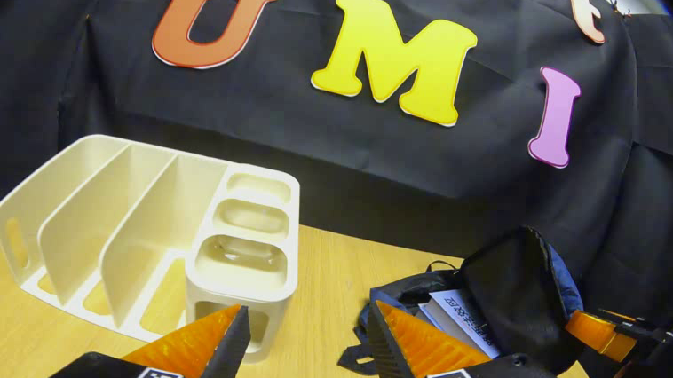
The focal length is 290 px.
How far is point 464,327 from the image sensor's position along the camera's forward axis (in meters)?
0.33

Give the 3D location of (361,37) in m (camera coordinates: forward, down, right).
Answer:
(0.552, -0.389, 0.065)

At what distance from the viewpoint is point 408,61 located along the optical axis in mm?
562

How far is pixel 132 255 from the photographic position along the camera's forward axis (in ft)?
0.84

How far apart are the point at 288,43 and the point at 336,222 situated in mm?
496

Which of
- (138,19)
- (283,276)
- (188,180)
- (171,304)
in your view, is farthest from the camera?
(138,19)

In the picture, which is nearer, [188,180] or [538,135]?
[188,180]

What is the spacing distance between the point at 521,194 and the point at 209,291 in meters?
0.73

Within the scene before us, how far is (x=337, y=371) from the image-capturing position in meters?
0.27

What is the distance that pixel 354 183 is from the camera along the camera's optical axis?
0.63 m

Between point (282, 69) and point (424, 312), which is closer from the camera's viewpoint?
point (424, 312)

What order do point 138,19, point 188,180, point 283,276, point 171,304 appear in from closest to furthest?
1. point 283,276
2. point 171,304
3. point 188,180
4. point 138,19

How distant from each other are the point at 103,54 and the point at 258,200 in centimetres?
72.1

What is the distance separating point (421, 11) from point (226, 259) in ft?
2.29

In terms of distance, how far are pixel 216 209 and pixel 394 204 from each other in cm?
44.6

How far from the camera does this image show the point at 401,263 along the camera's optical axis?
602 mm

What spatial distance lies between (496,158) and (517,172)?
0.247 feet

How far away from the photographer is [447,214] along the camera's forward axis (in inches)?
25.72

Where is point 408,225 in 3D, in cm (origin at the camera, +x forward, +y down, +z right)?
(66.8, 10.2, 17.9)

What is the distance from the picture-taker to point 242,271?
243 mm

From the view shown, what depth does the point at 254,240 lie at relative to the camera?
270 millimetres

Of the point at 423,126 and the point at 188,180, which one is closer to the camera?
the point at 188,180

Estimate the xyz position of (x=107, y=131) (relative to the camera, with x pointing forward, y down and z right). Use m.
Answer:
(0.571, -0.186, -0.625)
